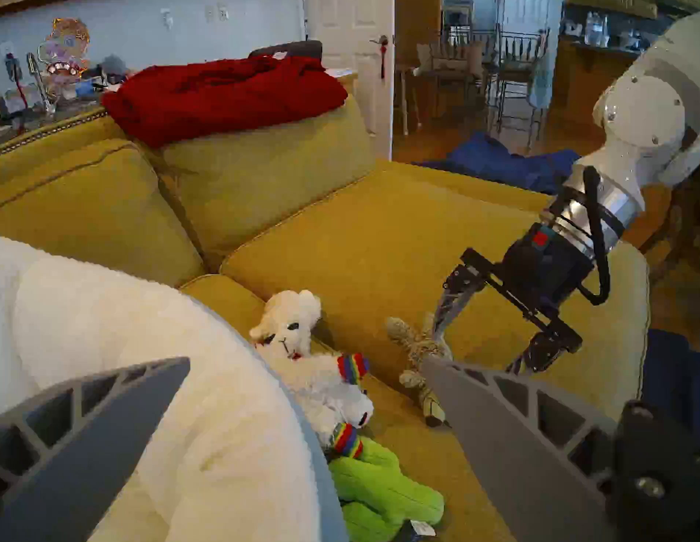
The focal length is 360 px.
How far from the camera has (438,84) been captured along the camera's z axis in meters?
3.40

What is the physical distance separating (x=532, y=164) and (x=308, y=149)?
94.72 inches

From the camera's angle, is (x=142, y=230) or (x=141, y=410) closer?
(x=141, y=410)

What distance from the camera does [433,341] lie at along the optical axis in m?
0.42

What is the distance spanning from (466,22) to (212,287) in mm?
4260

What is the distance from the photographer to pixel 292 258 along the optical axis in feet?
2.09

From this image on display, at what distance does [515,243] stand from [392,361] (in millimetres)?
242

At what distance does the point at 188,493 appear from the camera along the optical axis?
0.17m

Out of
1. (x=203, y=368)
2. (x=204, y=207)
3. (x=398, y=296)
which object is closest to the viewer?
(x=203, y=368)

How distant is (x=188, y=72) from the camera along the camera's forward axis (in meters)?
0.79

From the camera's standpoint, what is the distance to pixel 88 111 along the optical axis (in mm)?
671

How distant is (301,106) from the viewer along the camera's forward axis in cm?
79.9

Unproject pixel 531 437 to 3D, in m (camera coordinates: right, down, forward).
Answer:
(0.036, 0.032, 0.068)

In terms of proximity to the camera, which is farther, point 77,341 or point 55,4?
point 55,4

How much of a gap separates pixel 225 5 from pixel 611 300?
2.49 m

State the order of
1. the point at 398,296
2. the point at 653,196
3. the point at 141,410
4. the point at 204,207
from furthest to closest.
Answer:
the point at 653,196 → the point at 204,207 → the point at 398,296 → the point at 141,410

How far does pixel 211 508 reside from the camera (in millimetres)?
159

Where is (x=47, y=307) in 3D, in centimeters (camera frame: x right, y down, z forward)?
(-22.8, 2.9, 23.0)

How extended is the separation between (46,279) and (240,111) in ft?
1.85

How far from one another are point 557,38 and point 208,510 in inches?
221.64

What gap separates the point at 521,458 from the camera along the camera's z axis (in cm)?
7.0

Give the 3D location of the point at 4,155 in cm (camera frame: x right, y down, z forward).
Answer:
(-65.5, -22.2, 52.8)

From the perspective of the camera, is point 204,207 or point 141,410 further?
point 204,207
